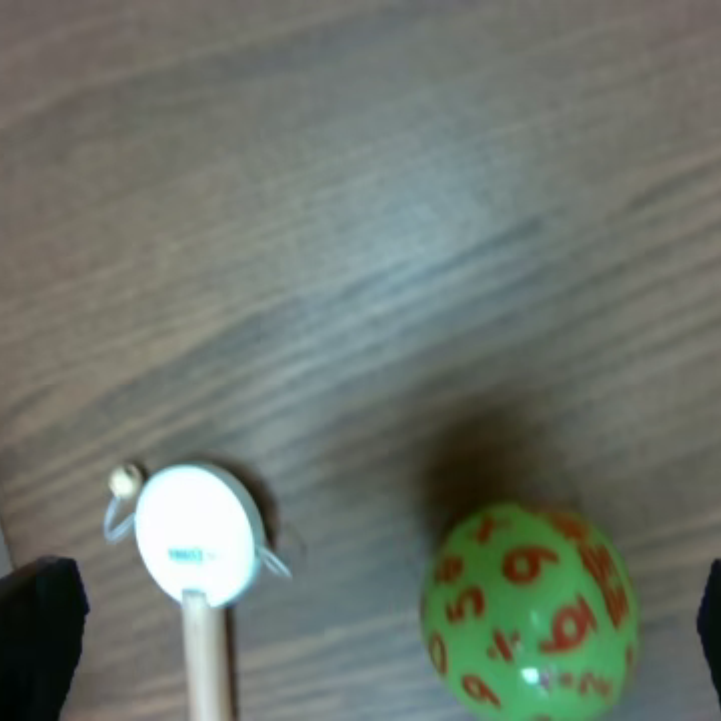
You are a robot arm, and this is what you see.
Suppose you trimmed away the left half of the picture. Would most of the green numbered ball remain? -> yes
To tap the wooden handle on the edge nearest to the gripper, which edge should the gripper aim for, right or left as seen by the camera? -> right
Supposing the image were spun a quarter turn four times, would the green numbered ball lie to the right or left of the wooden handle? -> right
